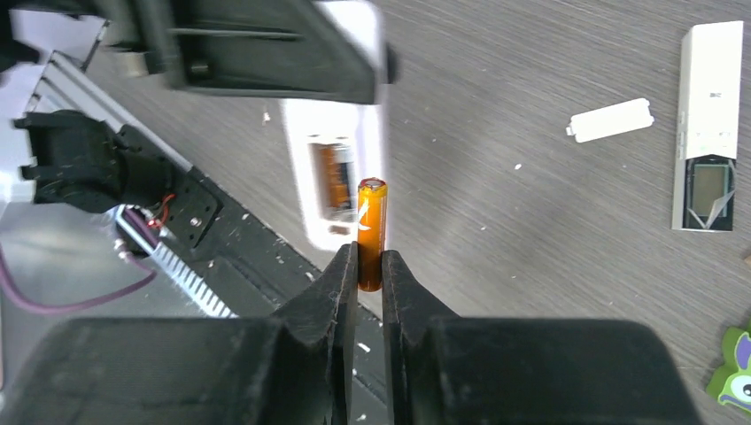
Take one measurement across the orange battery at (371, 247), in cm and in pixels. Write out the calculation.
Physical size ~ 4.2 cm
Endpoints: (371, 291), (373, 178)
Size in pixels = sqrt((373 - 371)**2 + (291 - 178)**2) = 113 px
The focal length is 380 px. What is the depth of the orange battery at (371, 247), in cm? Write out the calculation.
Distance = focal length * physical size / size in pixels = 380 * 4.2 / 113 = 14.1 cm
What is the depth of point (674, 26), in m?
0.304
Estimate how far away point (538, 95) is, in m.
0.336
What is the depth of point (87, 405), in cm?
3.0
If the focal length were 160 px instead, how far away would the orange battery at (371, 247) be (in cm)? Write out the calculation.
Distance = focal length * physical size / size in pixels = 160 * 4.2 / 113 = 5.9 cm
